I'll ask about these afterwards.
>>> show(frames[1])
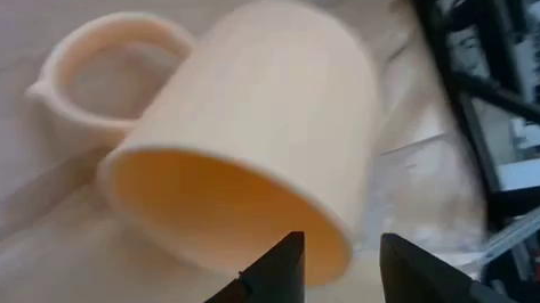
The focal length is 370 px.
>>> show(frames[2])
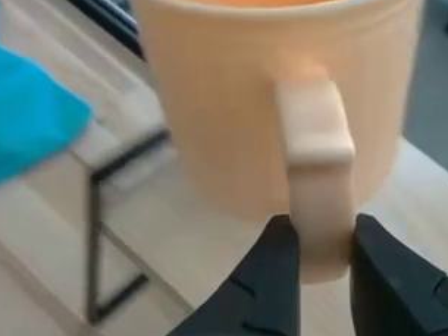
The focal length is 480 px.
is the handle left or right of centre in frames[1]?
Left.
